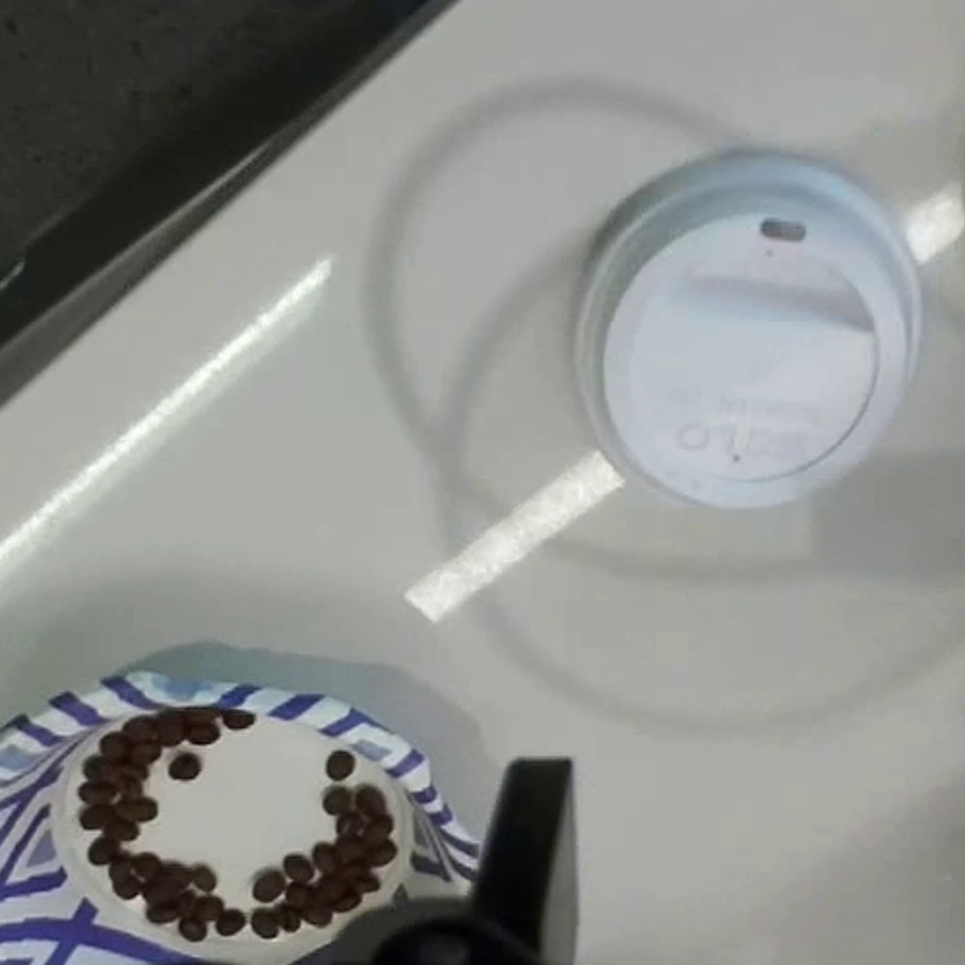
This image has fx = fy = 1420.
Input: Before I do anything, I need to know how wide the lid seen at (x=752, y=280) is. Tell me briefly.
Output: The estimated width of the lid seen at (x=752, y=280) is 85 millimetres.
